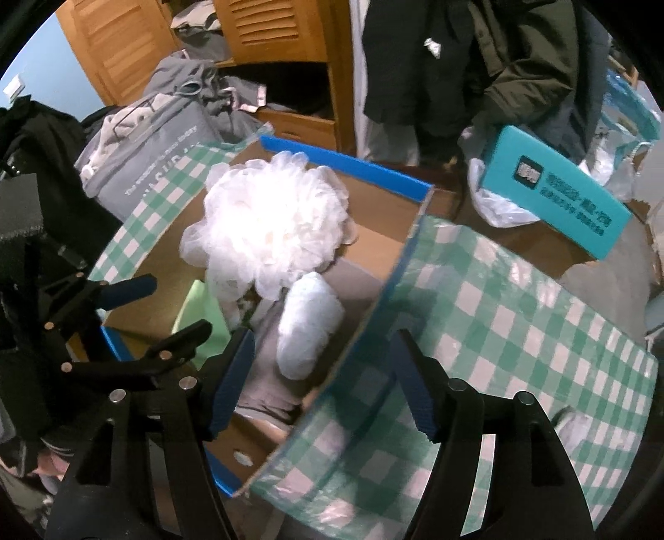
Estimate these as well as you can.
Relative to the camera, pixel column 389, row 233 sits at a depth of 30.9 centimeters.
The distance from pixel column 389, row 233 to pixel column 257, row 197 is 17.2 centimeters.
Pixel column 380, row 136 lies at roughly 63.1 centimeters from the camera.
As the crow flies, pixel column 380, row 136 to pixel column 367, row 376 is 62.7 centimeters.
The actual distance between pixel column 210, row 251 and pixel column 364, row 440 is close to 24.1 centimeters.
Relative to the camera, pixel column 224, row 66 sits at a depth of 68.8 centimeters.
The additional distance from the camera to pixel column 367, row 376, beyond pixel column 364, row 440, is 3.6 centimeters.
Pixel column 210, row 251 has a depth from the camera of 23.8 centimeters.
